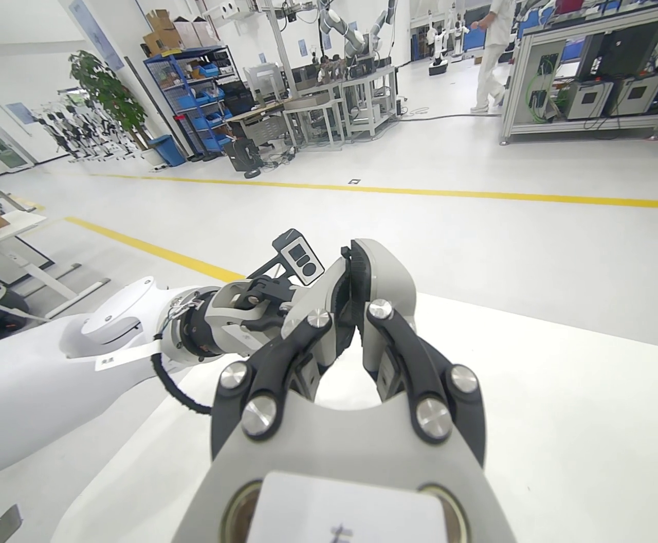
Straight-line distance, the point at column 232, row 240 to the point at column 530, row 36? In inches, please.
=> About 127.9 inches, straight-line.
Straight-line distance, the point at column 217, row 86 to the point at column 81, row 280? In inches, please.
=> About 151.5 inches, straight-line.
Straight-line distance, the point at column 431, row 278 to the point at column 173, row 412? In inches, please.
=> About 50.8 inches, straight-line.
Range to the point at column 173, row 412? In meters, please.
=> The camera is 0.431 meters from the point at column 173, row 412.
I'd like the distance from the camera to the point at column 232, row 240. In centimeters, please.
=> 216.5 centimeters, roughly.
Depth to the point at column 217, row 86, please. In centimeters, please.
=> I'd estimate 413.3 centimeters.
